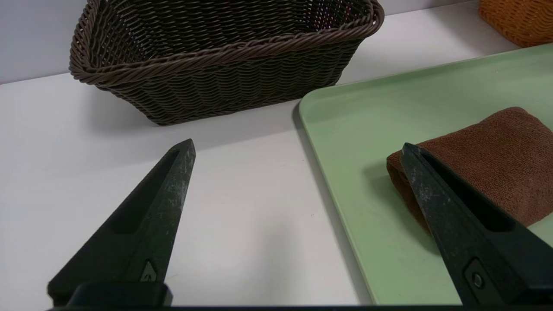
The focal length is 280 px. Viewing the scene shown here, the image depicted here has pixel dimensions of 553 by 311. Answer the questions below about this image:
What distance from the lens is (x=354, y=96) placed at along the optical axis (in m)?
0.34

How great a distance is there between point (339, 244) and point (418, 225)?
0.07m

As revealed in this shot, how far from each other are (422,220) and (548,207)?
0.302 feet

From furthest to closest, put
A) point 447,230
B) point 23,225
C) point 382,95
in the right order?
point 382,95 → point 23,225 → point 447,230

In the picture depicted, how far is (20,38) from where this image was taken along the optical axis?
37.5 centimetres

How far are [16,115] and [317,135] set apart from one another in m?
0.40

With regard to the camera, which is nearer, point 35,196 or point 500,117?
point 500,117

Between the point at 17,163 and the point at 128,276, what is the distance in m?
0.36

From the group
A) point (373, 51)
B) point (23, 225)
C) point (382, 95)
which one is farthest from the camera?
point (373, 51)

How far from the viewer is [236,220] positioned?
25.2cm

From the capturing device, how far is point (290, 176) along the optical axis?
0.28 meters

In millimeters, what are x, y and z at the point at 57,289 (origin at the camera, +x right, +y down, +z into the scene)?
(-46, 28, 58)

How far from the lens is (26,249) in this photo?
249 mm

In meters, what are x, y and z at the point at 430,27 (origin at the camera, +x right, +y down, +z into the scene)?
(0.241, -0.202, 0.429)

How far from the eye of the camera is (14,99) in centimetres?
39.0

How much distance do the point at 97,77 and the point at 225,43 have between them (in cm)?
22.5

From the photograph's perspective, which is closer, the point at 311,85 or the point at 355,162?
the point at 355,162

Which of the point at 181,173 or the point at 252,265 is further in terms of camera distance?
the point at 252,265

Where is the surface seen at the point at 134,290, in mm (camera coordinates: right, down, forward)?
(-29, 27, 57)

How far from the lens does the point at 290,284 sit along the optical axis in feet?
0.71

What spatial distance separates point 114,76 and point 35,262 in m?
0.18

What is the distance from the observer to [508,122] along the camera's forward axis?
0.21 metres

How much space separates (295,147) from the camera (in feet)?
0.99
